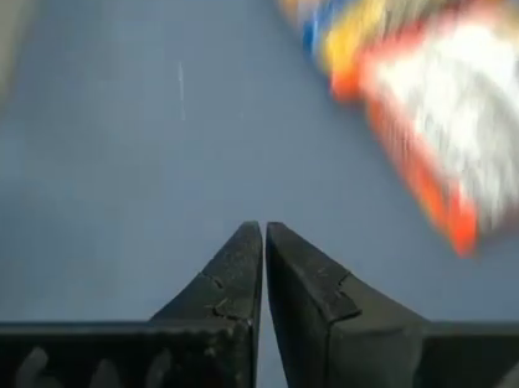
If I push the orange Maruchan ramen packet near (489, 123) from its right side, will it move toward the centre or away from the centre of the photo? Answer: toward the centre
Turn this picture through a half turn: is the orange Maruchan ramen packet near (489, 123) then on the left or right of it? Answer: left
